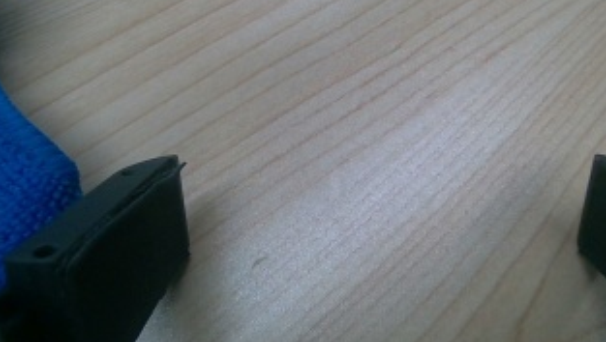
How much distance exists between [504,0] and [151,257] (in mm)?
123

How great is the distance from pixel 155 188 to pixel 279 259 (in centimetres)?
3.5

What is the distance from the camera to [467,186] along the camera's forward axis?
10.1 cm

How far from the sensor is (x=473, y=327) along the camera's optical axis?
89 mm

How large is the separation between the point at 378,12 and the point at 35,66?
0.334ft

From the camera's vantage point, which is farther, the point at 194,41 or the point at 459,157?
the point at 194,41

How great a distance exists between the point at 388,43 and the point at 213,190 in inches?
2.55

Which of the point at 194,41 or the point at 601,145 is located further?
the point at 194,41

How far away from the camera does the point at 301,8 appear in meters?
0.129

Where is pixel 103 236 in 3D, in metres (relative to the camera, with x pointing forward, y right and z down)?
(0.063, -0.028, 0.009)

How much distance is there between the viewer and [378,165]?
0.105 meters

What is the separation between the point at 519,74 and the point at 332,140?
0.188 feet

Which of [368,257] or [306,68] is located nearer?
[368,257]

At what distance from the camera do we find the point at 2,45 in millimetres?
131

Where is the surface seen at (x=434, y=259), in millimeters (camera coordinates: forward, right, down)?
(95, 30, 20)

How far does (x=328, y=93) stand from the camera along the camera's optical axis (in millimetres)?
115

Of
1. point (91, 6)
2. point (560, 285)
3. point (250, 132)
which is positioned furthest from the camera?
point (91, 6)

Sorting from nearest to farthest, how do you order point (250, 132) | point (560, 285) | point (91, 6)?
point (560, 285) → point (250, 132) → point (91, 6)

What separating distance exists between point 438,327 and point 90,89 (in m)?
0.110

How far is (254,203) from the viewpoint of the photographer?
10.4 centimetres

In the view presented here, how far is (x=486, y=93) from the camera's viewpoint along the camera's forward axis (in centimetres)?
11.1

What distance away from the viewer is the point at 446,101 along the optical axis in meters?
0.111

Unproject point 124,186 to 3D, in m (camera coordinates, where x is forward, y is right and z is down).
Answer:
(0.074, -0.030, 0.002)
